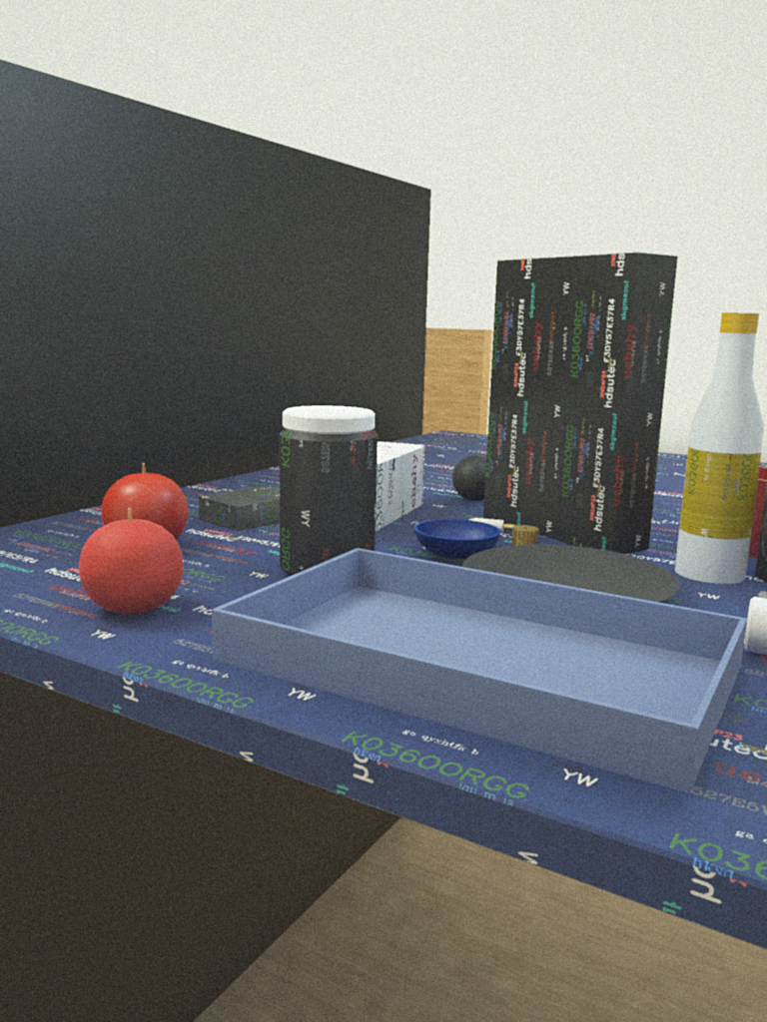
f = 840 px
(1) Am I right that the box at (241, 508) is closer to the camera than the bottle at (723, 462), or not?
A) Yes
B) No
Solution: B)
(2) depth from camera for the bowl at (456, 531)
A) 0.515 metres
B) 0.842 metres
C) 0.193 metres
D) 0.315 metres
Solution: B)
(3) Please report the distance between the lens and the spot at (159, 512).
A) 1.198 metres
B) 0.758 metres
Solution: B)
(4) Answer this for the image: the spot at (146, 511) closer to the camera than the spot at (483, 334)?
A) No
B) Yes
Solution: B)
(5) From this vantage point, how far off is the gear at (524, 535)?
A) 0.816 metres
B) 0.381 metres
Solution: A)
(6) Depth of the spot at (500, 512) from the viewer?
A) 0.936 metres
B) 1.617 metres
Solution: A)
(7) How far from the camera would you say the spot at (615, 693) is?
A) 1.785 metres
B) 0.952 metres
C) 0.507 metres
D) 3.347 metres
Solution: C)
(8) Tell me whether the spot at (697, 975) is closer to the camera than the spot at (766, 637).
A) Yes
B) No
Solution: B)
